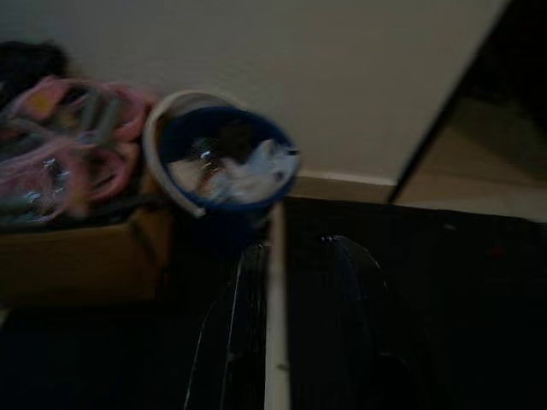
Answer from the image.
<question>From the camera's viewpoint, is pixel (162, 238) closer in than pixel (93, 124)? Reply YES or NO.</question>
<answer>NO.</answer>
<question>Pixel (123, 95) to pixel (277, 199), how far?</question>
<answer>Pixel (123, 95) and pixel (277, 199) are 38.0 centimetres apart.</answer>
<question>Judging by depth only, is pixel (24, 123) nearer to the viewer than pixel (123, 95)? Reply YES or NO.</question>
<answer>YES.</answer>
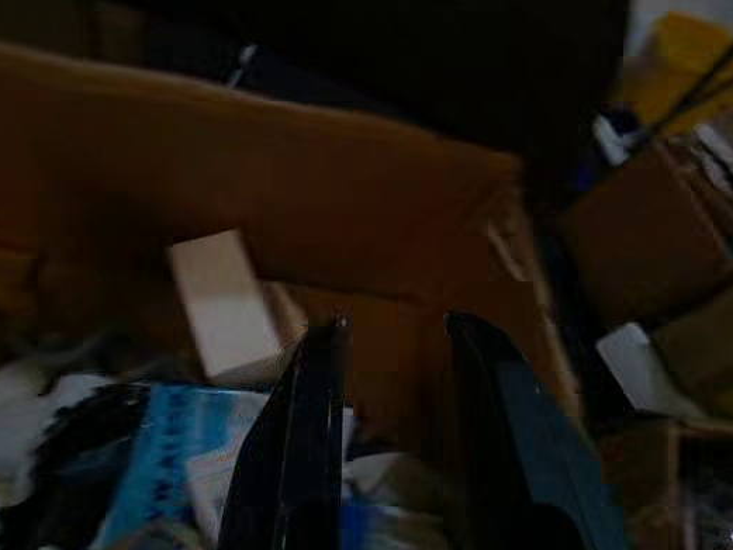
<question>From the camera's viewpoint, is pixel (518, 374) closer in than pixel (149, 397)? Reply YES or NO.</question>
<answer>YES.</answer>
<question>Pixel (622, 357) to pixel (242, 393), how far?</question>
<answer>Pixel (622, 357) and pixel (242, 393) are 69.7 centimetres apart.</answer>
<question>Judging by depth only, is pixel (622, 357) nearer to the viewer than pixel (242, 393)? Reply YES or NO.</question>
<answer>NO.</answer>
